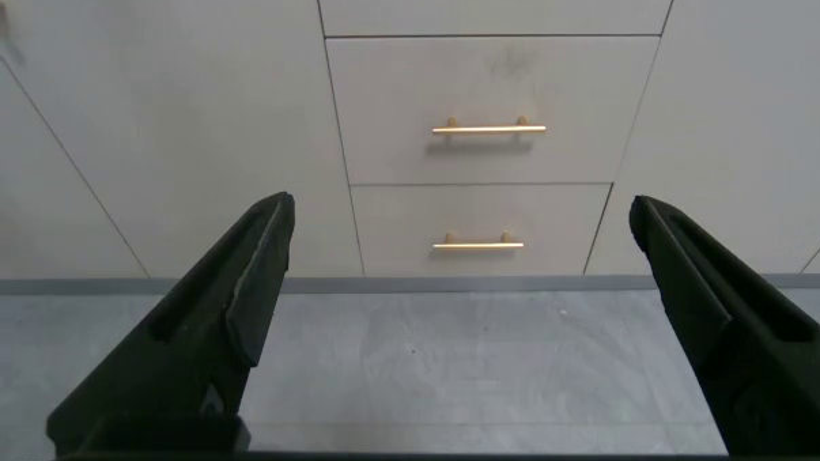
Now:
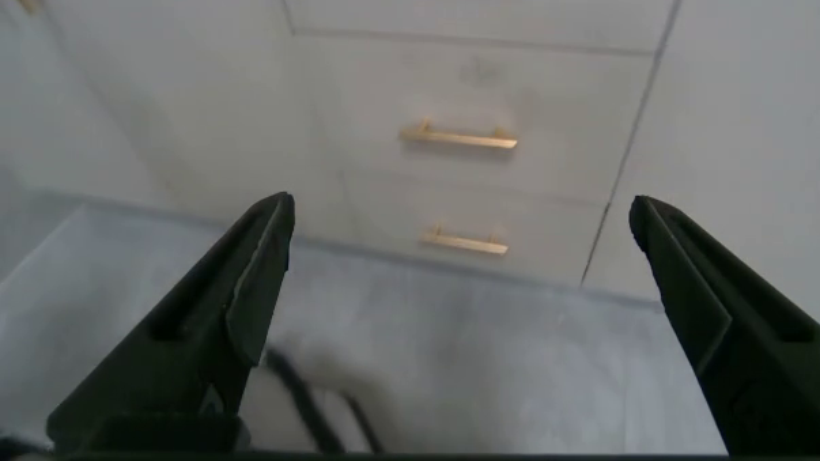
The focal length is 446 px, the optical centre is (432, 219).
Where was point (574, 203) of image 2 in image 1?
[583, 185]
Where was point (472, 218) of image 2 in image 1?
[485, 219]
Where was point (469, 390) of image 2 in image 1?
[504, 398]
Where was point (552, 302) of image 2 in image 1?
[552, 300]
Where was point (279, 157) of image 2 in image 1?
[282, 184]
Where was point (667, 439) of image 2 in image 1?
[690, 395]
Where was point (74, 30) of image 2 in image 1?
[47, 59]
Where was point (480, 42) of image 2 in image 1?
[515, 35]
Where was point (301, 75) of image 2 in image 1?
[329, 85]
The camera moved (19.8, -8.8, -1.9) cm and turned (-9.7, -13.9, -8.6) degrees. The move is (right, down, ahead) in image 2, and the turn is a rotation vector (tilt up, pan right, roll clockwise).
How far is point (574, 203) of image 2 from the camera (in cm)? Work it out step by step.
Same point in image 1: (583, 185)
Lens distortion: small
With the camera's turn undone = (583, 185) rotated by (9.7, 13.9, 8.6) degrees = (733, 134)
Disparity in x = 733 − 574 = 159 px
Pixels from centre = 733 − 432 = 301 px
Depth = (focal length × move right − pixels from centre × move ahead) / disparity = (446 × 19.8 − 301 × (-1.9)) / 159 = (8830.8 − (-571.9)) / 159 = 9402.7 / 159 = 59.1 cm
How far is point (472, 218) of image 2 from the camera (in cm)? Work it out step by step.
Same point in image 1: (485, 219)
Lens distortion: small
With the camera's turn undone = (485, 219) rotated by (9.7, 13.9, 8.6) degrees = (607, 157)
Disparity in x = 607 − 472 = 135 px
Pixels from centre = 607 − 432 = 175 px
Depth = (focal length × move right − pixels from centre × move ahead) / disparity = (446 × 19.8 − 175 × (-1.9)) / 135 = (8830.8 − (-332.5)) / 135 = 9163.3 / 135 = 67.9 cm
